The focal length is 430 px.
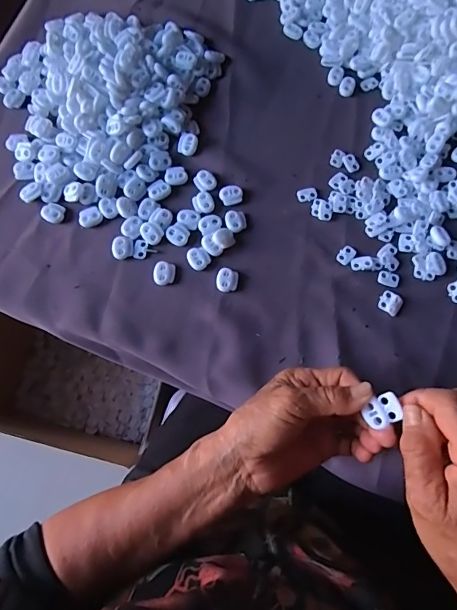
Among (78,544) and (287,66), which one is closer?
(78,544)

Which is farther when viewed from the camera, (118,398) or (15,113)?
(118,398)

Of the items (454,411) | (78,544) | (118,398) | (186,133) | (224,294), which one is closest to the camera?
(454,411)

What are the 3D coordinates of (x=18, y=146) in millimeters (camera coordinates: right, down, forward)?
(-211, -158, 428)

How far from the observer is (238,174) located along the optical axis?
1.381 feet

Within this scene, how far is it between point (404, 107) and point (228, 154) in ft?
0.606

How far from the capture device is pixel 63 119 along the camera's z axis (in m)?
0.429

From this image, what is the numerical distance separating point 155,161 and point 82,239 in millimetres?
104

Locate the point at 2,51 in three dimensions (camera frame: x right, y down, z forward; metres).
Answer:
(-0.249, -0.278, 0.469)

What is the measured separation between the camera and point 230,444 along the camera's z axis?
28.6cm

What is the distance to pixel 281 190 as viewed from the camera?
1.364ft

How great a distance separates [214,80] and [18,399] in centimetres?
74.4

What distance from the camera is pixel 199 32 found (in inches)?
18.09

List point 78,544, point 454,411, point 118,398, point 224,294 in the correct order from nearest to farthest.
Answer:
point 454,411 < point 78,544 < point 224,294 < point 118,398

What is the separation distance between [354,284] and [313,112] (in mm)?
189

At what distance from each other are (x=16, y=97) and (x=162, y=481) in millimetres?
412

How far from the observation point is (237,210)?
0.409 metres

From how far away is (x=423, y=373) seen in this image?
0.364m

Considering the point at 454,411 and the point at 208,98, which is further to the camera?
the point at 208,98

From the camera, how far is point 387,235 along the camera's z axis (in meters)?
0.399

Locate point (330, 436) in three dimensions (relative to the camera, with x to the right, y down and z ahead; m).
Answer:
(0.076, 0.097, 0.317)

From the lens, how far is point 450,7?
0.425m

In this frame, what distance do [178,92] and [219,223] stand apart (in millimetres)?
143
